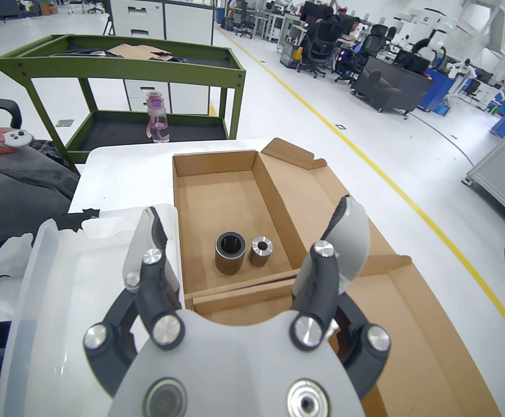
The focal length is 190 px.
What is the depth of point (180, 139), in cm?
90.5
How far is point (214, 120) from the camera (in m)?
1.023
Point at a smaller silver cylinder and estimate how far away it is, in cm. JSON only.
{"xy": [261, 251], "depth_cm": 33.6}
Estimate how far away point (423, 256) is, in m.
1.185
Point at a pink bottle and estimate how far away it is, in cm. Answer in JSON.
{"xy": [157, 117], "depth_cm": 80.1}
